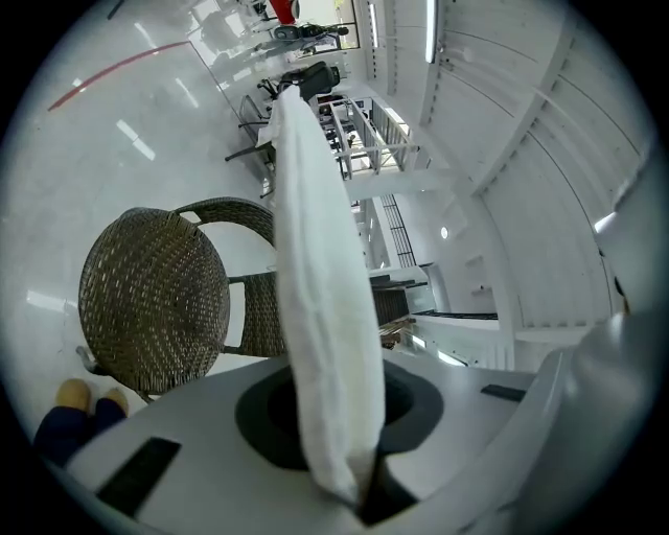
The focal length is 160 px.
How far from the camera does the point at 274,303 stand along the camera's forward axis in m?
0.43

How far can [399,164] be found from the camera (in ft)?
6.60

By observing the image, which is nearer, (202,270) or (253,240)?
(202,270)

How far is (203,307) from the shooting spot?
1.059 ft

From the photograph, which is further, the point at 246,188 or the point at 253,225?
the point at 246,188

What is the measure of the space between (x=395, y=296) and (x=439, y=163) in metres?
4.74

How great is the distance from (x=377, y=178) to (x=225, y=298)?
6.957 feet

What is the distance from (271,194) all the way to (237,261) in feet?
2.67

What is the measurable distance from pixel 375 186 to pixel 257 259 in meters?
1.67

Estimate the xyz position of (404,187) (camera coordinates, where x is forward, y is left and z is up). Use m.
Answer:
(1.905, -0.958, 1.053)

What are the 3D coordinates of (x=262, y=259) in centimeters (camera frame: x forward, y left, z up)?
(126.7, 59.3, 4.7)

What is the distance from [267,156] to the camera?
4.807ft

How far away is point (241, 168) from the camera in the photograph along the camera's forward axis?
3.470 feet

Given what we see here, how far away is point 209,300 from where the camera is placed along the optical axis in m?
0.35

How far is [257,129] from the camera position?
1.26 m

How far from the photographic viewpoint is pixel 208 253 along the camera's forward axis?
0.36 m

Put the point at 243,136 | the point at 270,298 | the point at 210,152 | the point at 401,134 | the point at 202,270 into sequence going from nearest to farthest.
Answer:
the point at 202,270, the point at 270,298, the point at 210,152, the point at 243,136, the point at 401,134

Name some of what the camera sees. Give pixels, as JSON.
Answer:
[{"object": "wicker chair", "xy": [157, 297]}, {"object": "cushion", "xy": [320, 304]}]
